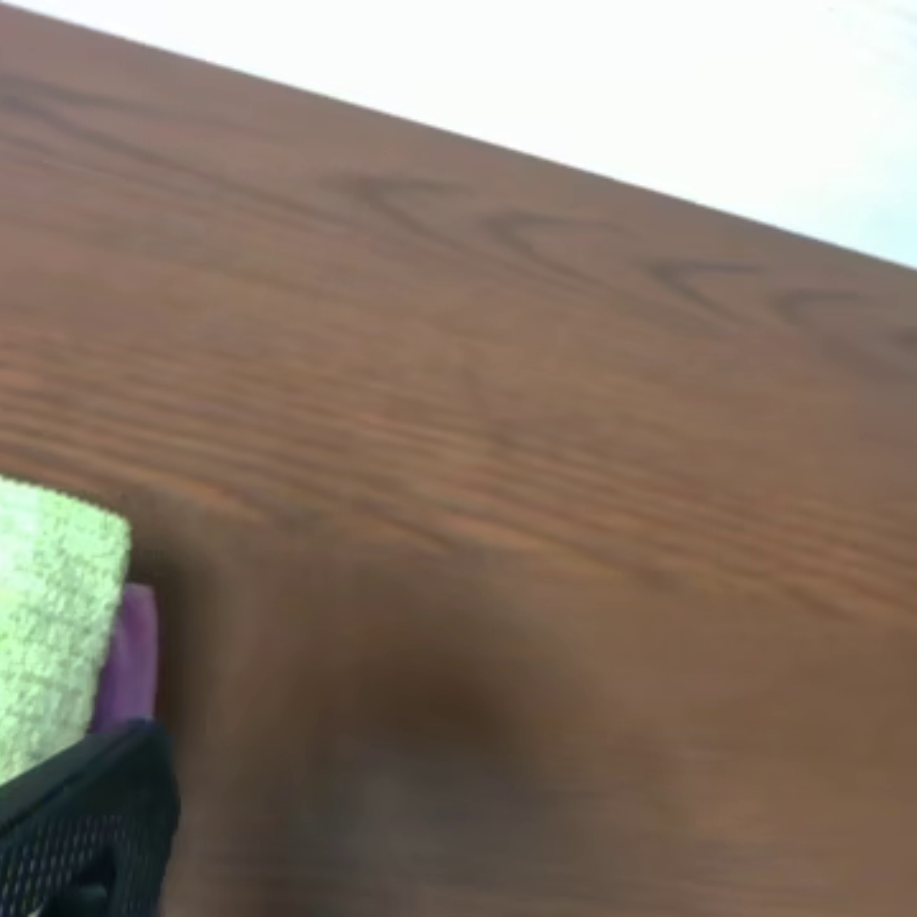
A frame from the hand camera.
Does the purple cloth at pixel (128, 683) appear on the right-hand side relative to the gripper? (yes/no)
No.
If we only count the gripper's forward direction, how far is the purple cloth at pixel (128, 683) from the fingertips? Answer in mm.
125mm.
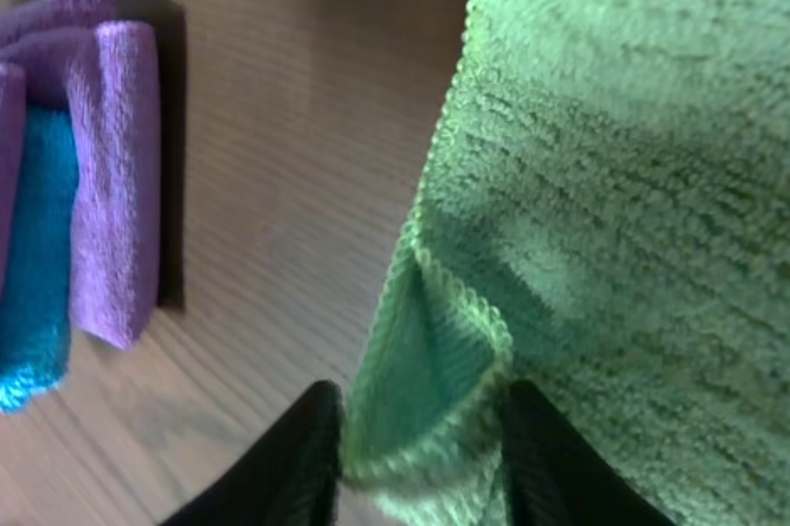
Does the green cloth at pixel (678, 251) appear on the right-hand side relative to the gripper? (yes/no)
Yes.
If we only count the gripper's forward direction, how far is the purple cloth at pixel (54, 56) from the fingertips? Answer in mm.
121mm.
